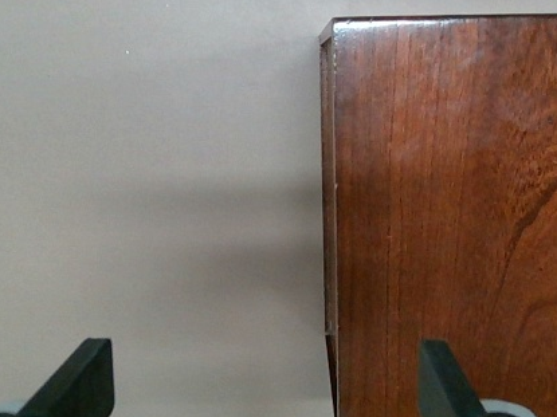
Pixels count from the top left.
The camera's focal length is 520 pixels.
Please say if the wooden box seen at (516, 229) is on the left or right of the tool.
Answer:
right
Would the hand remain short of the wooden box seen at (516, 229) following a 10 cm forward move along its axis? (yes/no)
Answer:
yes
